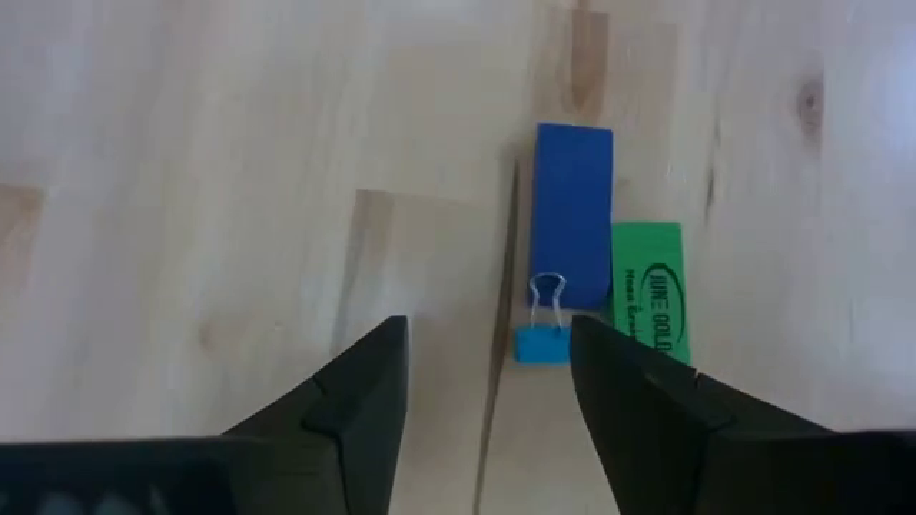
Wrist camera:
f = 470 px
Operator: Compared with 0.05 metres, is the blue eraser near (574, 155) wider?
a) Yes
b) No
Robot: b)
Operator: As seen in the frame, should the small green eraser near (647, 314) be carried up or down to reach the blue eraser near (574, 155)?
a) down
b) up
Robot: b)
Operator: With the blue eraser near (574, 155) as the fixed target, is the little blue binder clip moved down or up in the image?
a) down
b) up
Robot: b)
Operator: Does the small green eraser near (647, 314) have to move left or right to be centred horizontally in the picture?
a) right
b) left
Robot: b)
